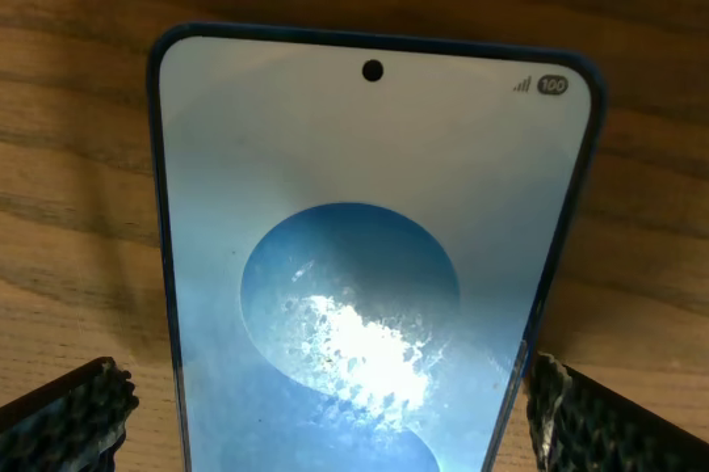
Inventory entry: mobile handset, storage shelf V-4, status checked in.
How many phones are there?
One phone.
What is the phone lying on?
The phone is lying on a wooden surface.
left/right + up/down from the tool axis to the phone @ (366, 236)
Right: 0.3 inches, then up: 1.5 inches.
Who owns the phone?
The photo can't tell me who owns the phone.
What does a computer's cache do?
A cache keeps frequently used data close at hand so it can be accessed faster.
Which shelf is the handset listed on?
The handset is listed on shelf V-4.
